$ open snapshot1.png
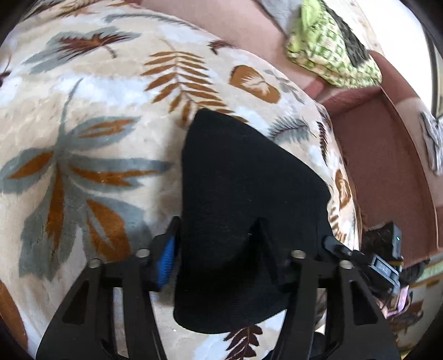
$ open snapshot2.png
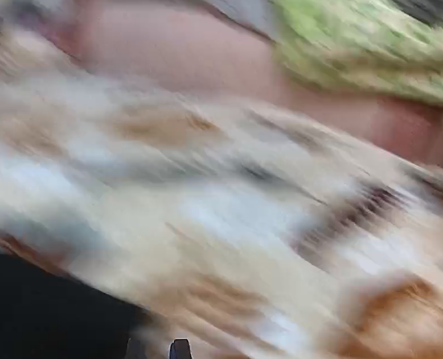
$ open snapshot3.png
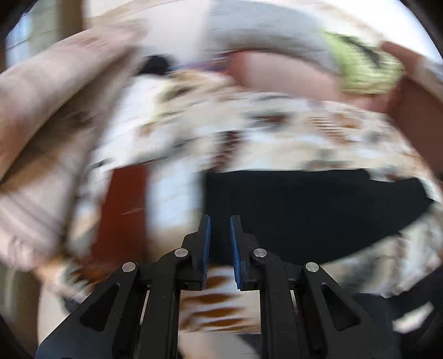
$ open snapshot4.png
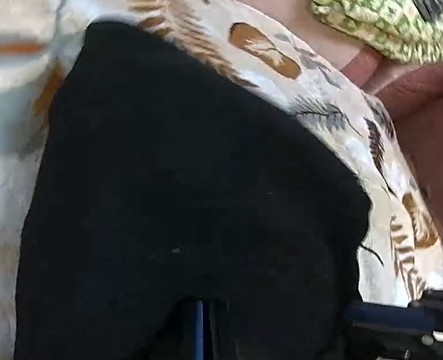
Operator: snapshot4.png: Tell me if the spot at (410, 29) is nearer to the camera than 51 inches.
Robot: yep
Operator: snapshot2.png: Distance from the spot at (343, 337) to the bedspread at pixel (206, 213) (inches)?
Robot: 6.2
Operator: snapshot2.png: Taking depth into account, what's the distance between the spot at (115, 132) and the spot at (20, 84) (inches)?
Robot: 12.3
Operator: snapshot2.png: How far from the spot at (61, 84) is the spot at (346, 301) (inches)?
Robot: 23.0
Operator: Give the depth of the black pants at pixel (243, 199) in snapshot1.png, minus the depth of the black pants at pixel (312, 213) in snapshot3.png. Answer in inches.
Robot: -3.0
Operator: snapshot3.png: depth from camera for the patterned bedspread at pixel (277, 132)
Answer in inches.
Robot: 13.8
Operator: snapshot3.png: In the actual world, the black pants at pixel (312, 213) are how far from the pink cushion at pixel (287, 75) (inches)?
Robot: 24.7
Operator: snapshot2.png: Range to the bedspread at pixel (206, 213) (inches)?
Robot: 12.3
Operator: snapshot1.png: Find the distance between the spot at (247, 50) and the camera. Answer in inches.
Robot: 15.7
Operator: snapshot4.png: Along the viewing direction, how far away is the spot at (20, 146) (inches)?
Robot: 5.5
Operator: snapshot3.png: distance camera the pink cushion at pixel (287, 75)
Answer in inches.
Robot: 22.6
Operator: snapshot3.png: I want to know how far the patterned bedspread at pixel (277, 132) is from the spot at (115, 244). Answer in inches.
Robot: 14.3
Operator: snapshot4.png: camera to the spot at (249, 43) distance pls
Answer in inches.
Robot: 17.6
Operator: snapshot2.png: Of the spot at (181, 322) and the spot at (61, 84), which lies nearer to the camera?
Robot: spot at (181, 322)
